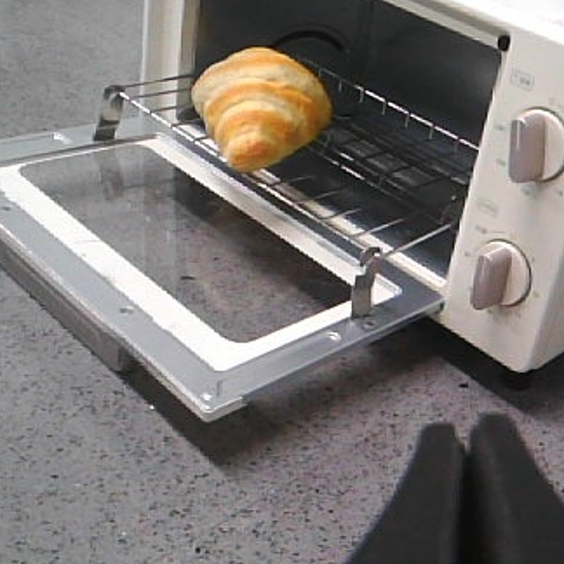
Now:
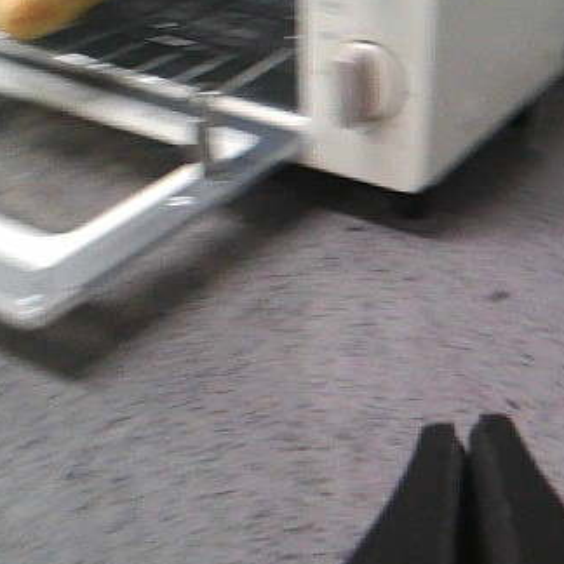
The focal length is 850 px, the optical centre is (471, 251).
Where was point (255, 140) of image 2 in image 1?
[404, 291]
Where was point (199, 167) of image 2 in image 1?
[353, 308]
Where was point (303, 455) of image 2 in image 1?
out of view
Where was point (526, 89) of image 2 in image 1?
out of view
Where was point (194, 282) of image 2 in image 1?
[326, 401]
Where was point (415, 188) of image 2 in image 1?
[520, 368]
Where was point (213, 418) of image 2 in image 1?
[315, 532]
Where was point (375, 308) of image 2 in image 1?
hidden
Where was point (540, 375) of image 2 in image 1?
out of view
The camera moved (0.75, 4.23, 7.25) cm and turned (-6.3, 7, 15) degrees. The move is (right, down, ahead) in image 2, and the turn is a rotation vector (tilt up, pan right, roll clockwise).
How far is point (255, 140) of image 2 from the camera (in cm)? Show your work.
Match in image 1: (404, 291)
Lens distortion: small
With the camera's turn undone = (404, 291) rotated by (6.3, -7, -15) degrees = (300, 228)
Disparity in y = 228 - 140 = 88 px
Pixels from centre = 228 - 251 = -23 px
Depth = (focal length * move down - pixels from centre * move ahead) / disparity = (850 * 4.23 - (-23) * 7.25) / 88 = (3595.5 - (-166.75)) / 88 = 3762.25 / 88 = 42.8 cm
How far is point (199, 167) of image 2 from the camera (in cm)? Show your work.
Match in image 1: (353, 308)
Lens distortion: small
With the camera's turn undone = (353, 308) rotated by (6.3, -7, -15) degrees = (254, 259)
Disparity in y = 259 - 167 = 92 px
Pixels from centre = 259 - 251 = 8 px
Depth = (focal length * move down - pixels from centre * move ahead) / disparity = (850 * 4.23 - 8 * 7.25) / 92 = (3595.5 - 58) / 92 = 3537.5 / 92 = 38.5 cm
